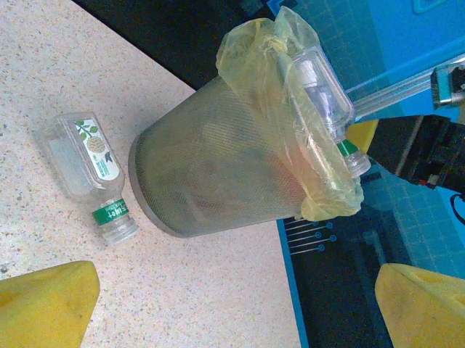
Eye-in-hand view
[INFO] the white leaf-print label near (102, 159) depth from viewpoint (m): 0.333
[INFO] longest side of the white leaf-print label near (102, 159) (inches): 3.0
